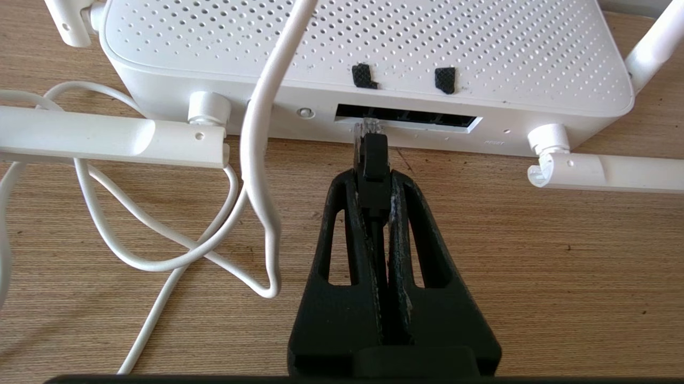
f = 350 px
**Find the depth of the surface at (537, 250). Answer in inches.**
6.0 inches

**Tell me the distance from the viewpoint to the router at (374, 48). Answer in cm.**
13.3 centimetres

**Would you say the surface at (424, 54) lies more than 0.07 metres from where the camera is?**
Yes

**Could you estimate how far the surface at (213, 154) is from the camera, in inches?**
4.7 inches

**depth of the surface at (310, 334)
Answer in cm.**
7.2 centimetres

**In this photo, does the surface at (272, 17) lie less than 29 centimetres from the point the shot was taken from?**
Yes

